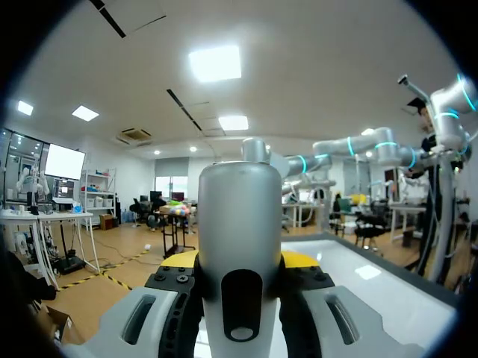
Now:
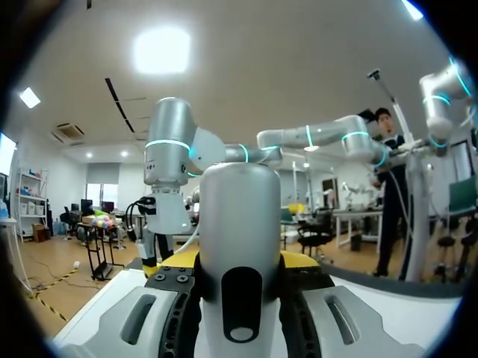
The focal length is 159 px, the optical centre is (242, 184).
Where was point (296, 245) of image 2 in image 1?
[353, 236]
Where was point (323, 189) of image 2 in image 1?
[385, 180]
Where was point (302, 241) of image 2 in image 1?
[358, 232]
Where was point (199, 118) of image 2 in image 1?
[262, 115]
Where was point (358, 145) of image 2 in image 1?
[386, 154]
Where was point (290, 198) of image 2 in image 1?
[354, 189]
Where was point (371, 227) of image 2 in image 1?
[424, 224]
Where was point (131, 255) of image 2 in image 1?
hidden
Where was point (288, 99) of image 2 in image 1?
[342, 92]
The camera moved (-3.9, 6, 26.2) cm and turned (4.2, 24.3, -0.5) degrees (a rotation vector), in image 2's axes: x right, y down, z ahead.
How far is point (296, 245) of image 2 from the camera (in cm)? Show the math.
In image 1: (353, 236)
Lens distortion: too large to triangulate
Depth ≈ 312.6 cm
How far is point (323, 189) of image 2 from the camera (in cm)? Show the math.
In image 1: (385, 180)
Lens distortion: too large to triangulate
Depth ≈ 503.6 cm
